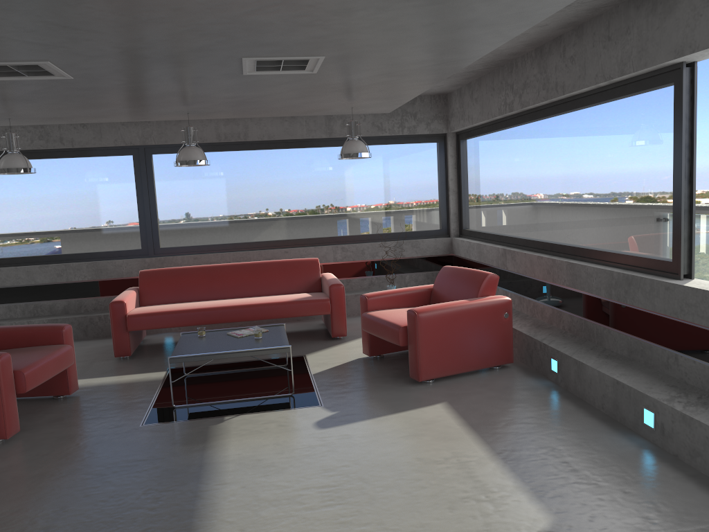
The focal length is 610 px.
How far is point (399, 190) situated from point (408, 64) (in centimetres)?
423

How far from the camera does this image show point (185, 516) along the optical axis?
11.0 ft

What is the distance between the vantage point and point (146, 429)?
4.67 meters

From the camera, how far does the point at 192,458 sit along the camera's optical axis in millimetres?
4092

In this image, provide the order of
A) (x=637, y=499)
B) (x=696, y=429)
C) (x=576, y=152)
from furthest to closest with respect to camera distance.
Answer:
(x=576, y=152) > (x=696, y=429) > (x=637, y=499)

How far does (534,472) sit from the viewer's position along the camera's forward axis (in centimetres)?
364

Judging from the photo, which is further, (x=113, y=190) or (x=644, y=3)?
(x=113, y=190)

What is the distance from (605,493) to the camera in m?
3.36

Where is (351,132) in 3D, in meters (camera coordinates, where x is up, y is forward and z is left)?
(1.50, 6.91, 0.04)

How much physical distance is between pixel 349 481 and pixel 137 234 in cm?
576

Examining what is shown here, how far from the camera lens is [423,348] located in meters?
5.30

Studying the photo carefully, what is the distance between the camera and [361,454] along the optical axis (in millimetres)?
4014

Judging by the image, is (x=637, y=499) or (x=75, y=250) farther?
(x=75, y=250)

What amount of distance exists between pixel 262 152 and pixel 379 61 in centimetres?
423

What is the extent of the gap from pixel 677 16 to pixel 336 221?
213 inches

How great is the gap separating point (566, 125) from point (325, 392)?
338 centimetres

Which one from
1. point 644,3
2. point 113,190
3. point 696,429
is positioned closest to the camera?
point 696,429

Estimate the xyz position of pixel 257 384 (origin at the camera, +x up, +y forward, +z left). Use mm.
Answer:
(-1086, 5648, 889)

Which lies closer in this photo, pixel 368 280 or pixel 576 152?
pixel 576 152

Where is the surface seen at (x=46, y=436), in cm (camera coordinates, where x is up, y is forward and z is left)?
(-129, 464, 233)

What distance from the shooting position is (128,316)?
6659 millimetres

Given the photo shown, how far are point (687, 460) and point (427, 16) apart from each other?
9.81 feet

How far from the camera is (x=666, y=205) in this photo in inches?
178
